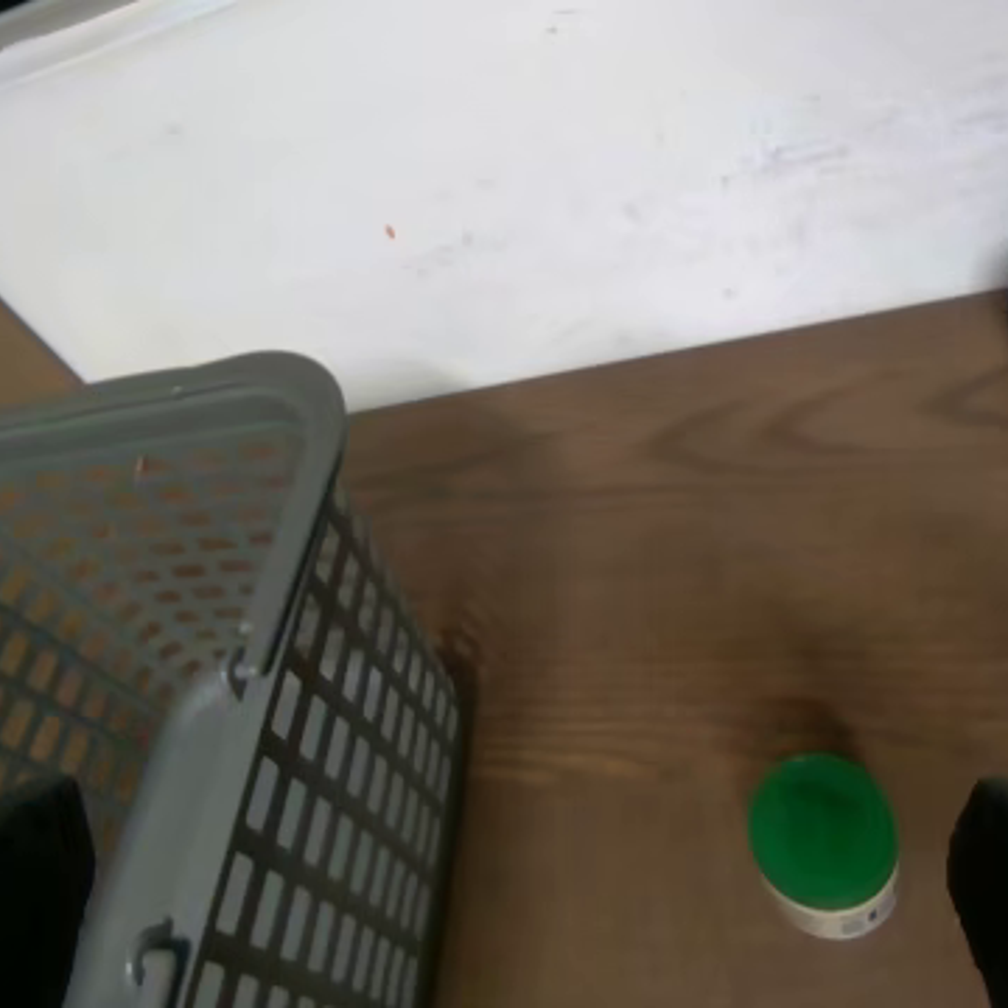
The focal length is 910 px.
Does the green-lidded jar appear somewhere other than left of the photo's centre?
yes
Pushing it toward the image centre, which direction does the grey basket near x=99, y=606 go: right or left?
right
